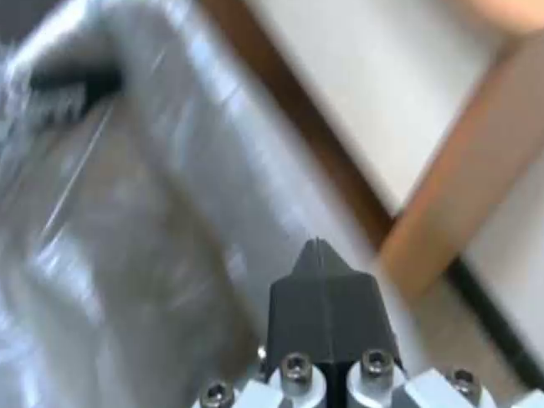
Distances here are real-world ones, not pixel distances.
Measure how far the point at column 2, row 13 and the point at column 175, row 5 are from each other.
Answer:
0.477 m
The point at column 465, row 136 farther than the point at column 175, row 5 by?
Answer:
0.126 m
Of the point at column 435, row 336 and the point at column 460, row 31, which one is farther from the camera?
Answer:
the point at column 435, row 336
Looking at this photo, what's the depth of the point at column 2, row 13?
Answer:
0.569 m
